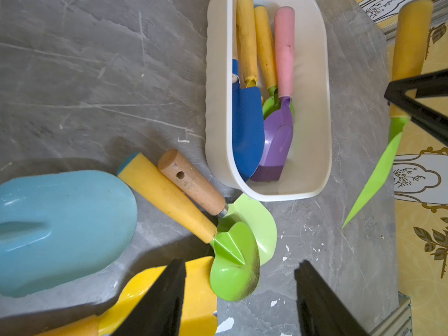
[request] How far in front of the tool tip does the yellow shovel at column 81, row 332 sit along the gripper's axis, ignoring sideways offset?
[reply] 16 millimeters
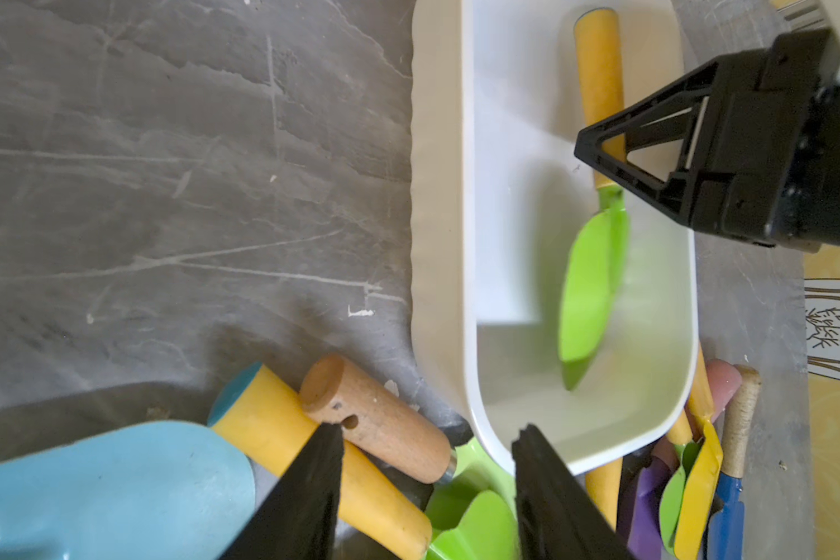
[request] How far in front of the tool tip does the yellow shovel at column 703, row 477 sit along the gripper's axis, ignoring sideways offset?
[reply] 108 millimeters
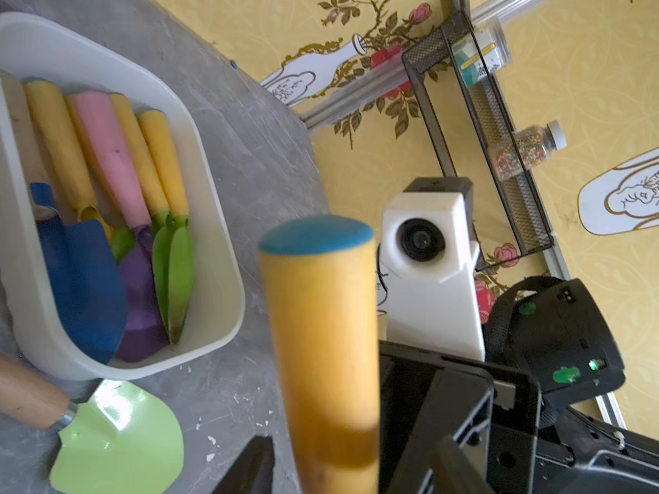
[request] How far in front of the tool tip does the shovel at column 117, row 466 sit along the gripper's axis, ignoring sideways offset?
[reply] 97 millimeters
